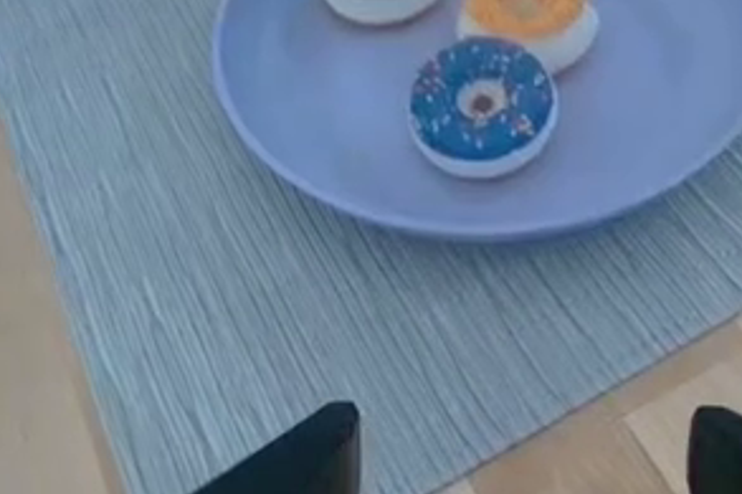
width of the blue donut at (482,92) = 1.9 inches
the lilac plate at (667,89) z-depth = 11.5 inches
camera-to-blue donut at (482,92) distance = 10.7 inches
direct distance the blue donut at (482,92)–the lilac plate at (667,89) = 2.8 inches
